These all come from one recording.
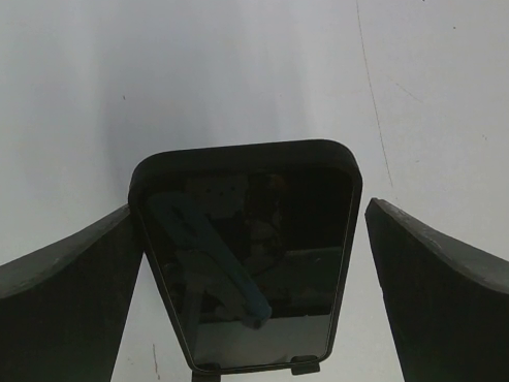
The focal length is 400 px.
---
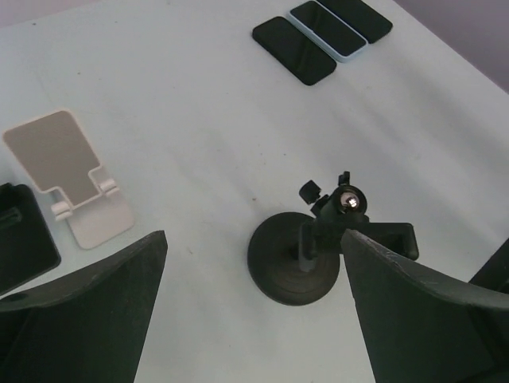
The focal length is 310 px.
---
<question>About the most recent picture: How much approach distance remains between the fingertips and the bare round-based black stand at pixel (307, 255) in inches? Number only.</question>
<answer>0.6</answer>
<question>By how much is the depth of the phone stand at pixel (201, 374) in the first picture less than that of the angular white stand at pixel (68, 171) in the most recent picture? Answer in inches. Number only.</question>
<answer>3.8</answer>
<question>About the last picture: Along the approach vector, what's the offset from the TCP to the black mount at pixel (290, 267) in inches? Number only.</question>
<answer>3.3</answer>
